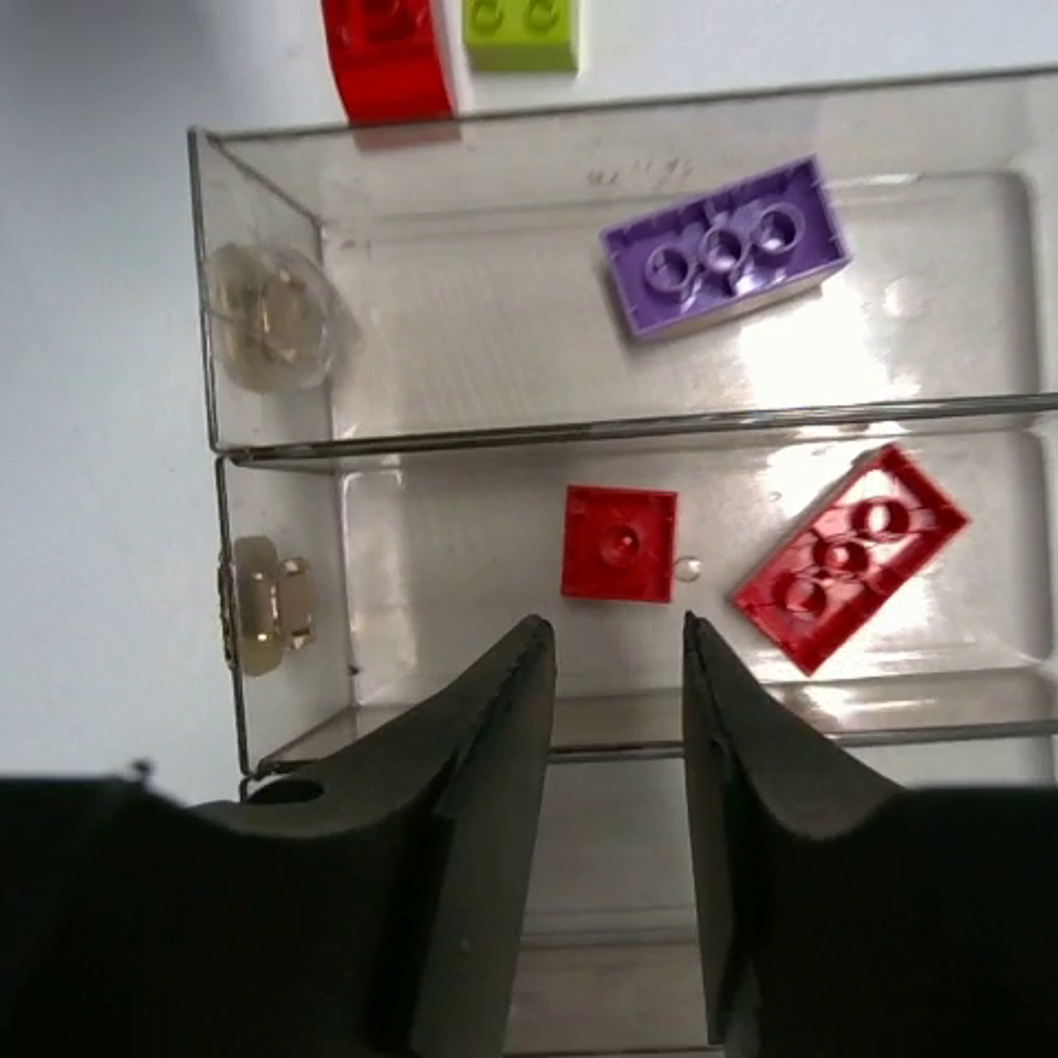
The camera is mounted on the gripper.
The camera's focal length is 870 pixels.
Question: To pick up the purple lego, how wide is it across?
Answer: 3.4 cm

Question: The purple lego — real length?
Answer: 6.4 cm

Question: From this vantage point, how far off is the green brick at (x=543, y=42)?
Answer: 24.8 cm

